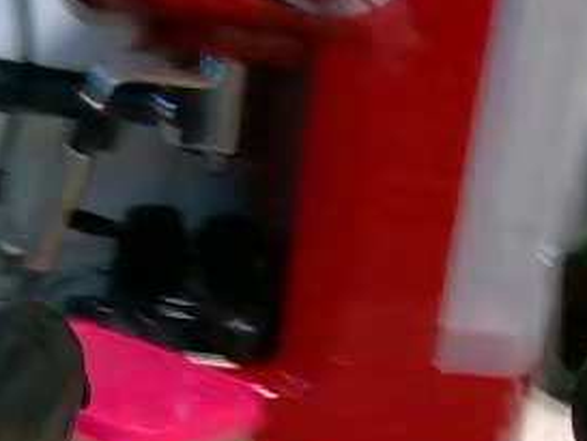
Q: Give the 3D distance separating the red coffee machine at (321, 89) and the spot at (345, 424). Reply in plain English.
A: Taking depth into account, the red coffee machine at (321, 89) and the spot at (345, 424) are 14.7cm apart.
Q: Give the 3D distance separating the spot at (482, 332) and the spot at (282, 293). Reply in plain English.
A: Taking depth into account, the spot at (482, 332) and the spot at (282, 293) are 9.1cm apart.
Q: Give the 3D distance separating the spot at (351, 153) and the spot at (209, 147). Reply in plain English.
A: Taking depth into account, the spot at (351, 153) and the spot at (209, 147) are 10.3cm apart.
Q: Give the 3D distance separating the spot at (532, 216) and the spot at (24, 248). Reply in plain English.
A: Taking depth into account, the spot at (532, 216) and the spot at (24, 248) are 23.5cm apart.
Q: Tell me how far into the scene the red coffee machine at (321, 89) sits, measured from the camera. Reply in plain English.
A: The range from the camera to the red coffee machine at (321, 89) is 36.4cm.
